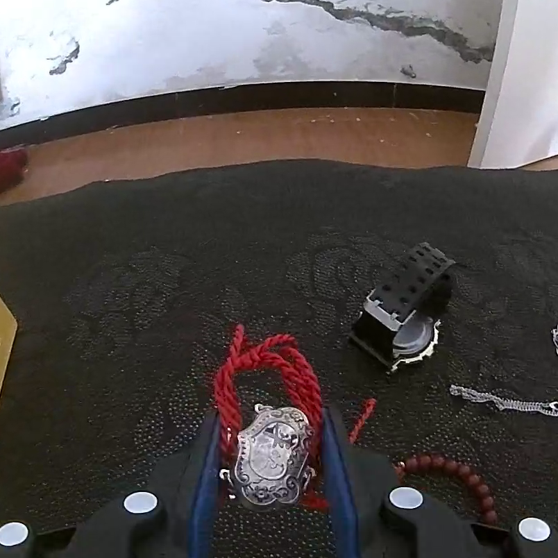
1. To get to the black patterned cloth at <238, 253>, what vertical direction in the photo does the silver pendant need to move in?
Up.
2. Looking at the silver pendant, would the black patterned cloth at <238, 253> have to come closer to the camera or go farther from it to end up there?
Closer.
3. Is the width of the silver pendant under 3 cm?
Yes.
